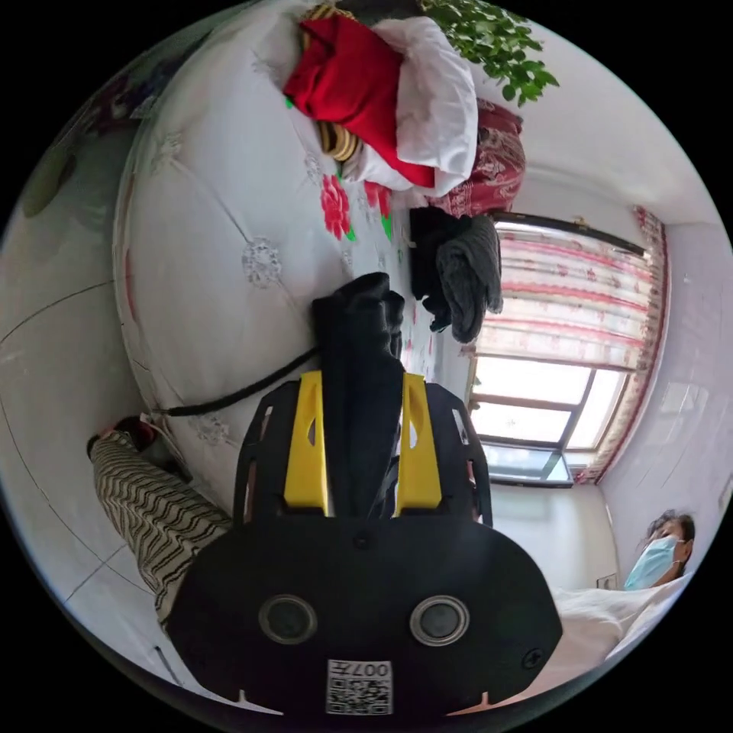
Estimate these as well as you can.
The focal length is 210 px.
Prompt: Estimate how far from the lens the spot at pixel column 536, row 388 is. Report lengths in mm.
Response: 2099 millimeters

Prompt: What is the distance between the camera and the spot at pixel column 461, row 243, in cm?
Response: 49.6 centimeters

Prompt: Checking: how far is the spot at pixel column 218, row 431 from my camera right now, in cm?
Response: 12.6 centimeters

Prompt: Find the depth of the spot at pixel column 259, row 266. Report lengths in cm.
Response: 13.2 centimeters

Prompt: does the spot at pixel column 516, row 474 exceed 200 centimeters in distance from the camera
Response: yes

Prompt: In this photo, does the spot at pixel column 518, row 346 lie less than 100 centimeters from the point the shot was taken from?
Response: no

